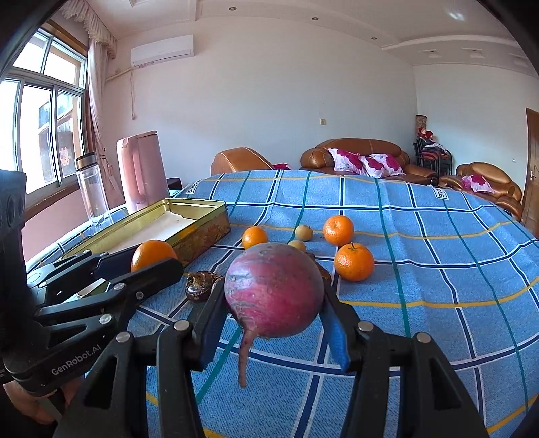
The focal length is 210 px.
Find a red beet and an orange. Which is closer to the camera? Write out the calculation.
Red beet: pixel (274, 286), depth ≈ 8.6 cm
Orange: pixel (354, 260), depth ≈ 21.3 cm
Comparison: 8.6 < 21.3
Answer: red beet
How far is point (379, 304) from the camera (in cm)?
18.4
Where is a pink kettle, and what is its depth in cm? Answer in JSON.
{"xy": [139, 152], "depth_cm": 40.7}
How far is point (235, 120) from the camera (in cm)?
228.9
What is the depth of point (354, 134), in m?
2.831
